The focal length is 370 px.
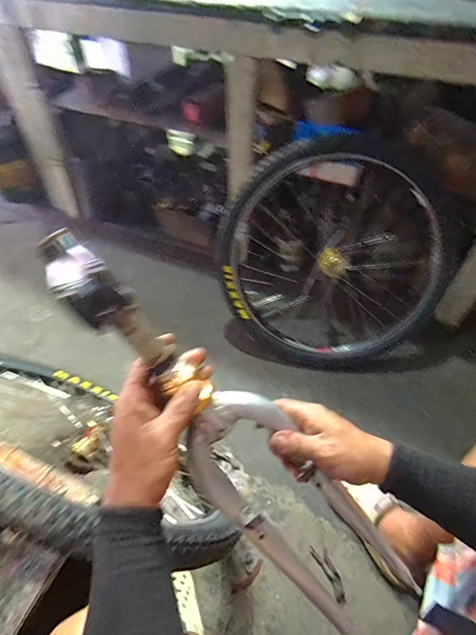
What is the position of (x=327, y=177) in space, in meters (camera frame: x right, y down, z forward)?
(0.256, -0.401, 1.064)

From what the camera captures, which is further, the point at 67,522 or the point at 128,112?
the point at 128,112

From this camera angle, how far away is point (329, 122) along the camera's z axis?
1.04 metres

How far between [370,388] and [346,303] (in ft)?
0.92

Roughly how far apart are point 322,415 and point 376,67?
0.83 metres

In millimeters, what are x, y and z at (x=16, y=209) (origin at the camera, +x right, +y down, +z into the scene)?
(-994, -484, 1660)

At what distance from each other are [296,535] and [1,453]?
663mm

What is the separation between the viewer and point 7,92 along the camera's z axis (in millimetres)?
1289

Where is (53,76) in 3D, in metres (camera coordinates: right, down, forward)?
(-0.722, -0.941, 1.442)

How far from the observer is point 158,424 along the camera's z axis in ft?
1.15

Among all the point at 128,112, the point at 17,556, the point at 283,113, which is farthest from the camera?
the point at 128,112

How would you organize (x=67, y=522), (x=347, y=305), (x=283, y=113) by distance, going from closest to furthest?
(x=67, y=522) → (x=283, y=113) → (x=347, y=305)

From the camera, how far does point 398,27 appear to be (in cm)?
70.9

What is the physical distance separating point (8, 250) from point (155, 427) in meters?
1.72

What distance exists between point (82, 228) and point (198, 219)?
22.77 inches

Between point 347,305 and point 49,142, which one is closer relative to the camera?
point 347,305

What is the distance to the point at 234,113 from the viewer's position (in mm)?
1039

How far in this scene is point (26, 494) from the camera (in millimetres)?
408

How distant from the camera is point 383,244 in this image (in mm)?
1041

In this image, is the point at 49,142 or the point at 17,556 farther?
the point at 49,142

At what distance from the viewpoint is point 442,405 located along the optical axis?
1159 millimetres

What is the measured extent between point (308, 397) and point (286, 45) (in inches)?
35.97

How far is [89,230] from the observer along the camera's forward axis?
158.8 centimetres
